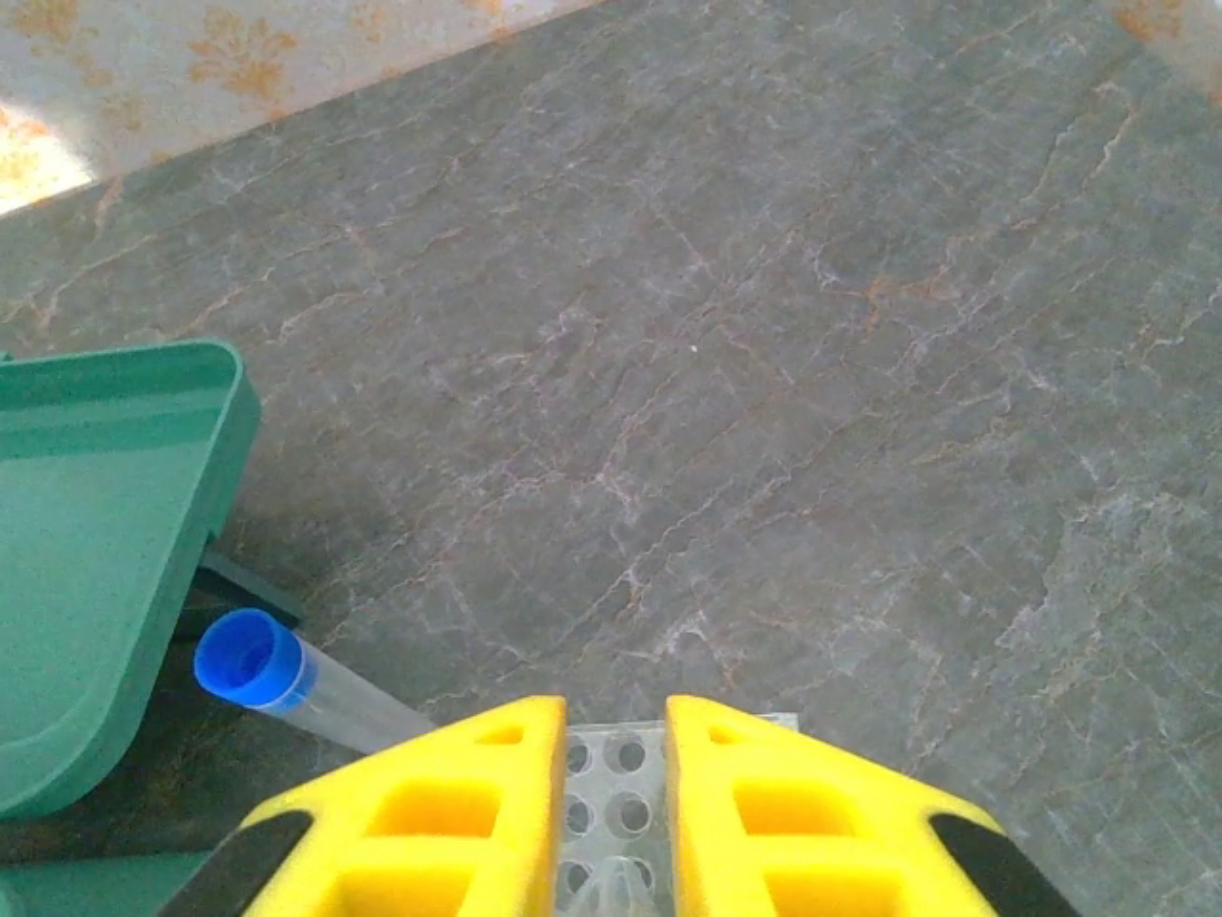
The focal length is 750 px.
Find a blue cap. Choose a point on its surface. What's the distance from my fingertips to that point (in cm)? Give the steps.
Where the fingertips would meet: pixel (621, 733), depth ≈ 9.3 cm
Blue cap: pixel (249, 658), depth ≈ 13.5 cm
Ahead = object depth - fingertip depth = 13.5 - 9.3 = 4.2 cm
Right of the fingertips ≈ -6.8 cm
Down from the fingertips ≈ 0.2 cm
Total distance = √(ahead² + right² + down²) = √(4.2² + (-6.8)² + 0.2²) = 8.0 cm
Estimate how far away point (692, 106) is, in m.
0.41
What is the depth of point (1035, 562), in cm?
28.6
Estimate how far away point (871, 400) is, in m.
0.32
